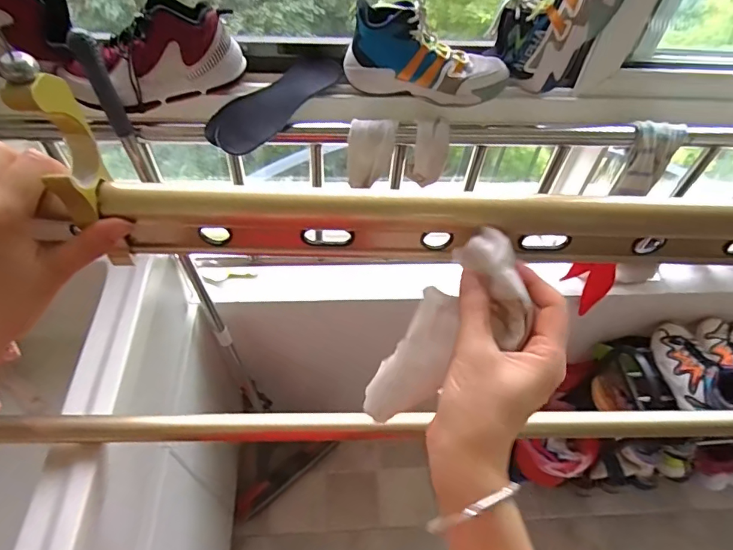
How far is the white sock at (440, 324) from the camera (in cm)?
29.9
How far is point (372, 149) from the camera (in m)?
0.70
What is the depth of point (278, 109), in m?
0.69
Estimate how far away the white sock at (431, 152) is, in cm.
71.1
